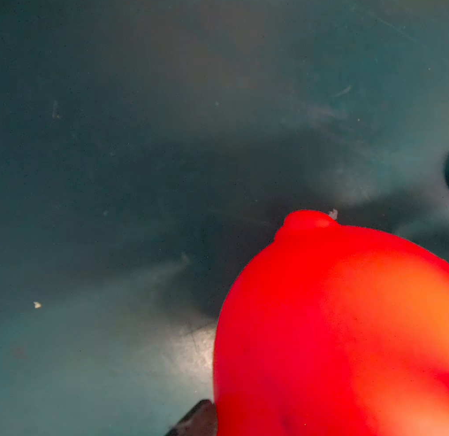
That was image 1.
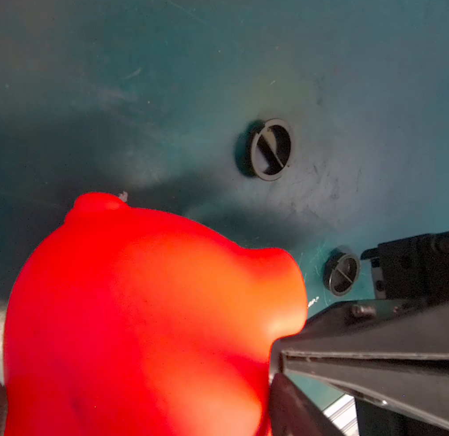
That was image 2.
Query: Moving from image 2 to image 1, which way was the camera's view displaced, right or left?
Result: left
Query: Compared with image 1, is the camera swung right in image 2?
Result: yes
